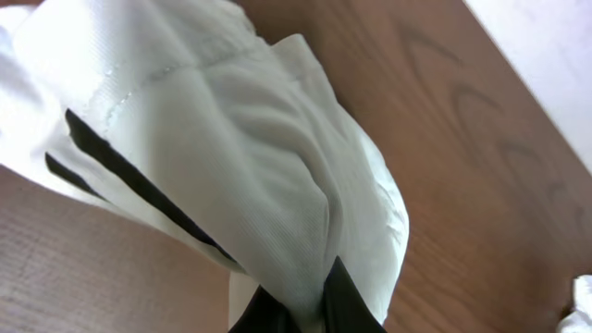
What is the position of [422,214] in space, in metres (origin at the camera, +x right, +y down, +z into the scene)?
(0.125, 0.048, 0.302)

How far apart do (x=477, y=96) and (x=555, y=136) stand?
0.634ft

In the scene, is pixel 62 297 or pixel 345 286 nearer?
pixel 345 286

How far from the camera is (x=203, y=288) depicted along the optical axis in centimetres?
20.2

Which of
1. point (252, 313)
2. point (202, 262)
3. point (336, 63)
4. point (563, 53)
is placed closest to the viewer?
point (252, 313)

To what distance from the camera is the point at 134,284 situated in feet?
0.600

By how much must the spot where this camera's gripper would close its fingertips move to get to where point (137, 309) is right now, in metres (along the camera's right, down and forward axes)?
(-0.098, 0.054, 0.088)

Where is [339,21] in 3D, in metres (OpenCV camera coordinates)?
(0.035, -0.125, 0.258)

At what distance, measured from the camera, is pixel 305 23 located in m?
0.243

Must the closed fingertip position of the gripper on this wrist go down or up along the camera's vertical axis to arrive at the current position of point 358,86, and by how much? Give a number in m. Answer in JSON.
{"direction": "up", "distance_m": 0.105}

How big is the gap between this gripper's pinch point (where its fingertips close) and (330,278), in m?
0.020

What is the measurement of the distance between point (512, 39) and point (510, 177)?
0.168 m

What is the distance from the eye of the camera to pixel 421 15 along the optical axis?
30.7cm

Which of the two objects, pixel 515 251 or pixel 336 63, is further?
pixel 515 251

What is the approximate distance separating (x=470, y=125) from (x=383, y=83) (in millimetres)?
136

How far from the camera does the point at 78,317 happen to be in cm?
16.9

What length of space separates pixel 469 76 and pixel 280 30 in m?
0.237

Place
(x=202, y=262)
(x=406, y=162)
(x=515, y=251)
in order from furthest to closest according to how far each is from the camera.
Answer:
(x=515, y=251)
(x=406, y=162)
(x=202, y=262)

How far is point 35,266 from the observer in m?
0.161

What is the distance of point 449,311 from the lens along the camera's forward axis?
12.59 inches

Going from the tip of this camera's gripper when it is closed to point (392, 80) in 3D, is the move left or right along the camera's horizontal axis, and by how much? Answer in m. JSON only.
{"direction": "right", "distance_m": 0.091}

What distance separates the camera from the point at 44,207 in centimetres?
16.3

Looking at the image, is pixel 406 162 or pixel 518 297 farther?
pixel 518 297

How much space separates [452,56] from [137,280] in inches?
14.25

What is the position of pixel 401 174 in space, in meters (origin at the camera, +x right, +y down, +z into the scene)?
(0.100, 0.007, 0.290)

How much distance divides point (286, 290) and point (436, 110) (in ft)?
0.973

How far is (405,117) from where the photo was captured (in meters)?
0.294
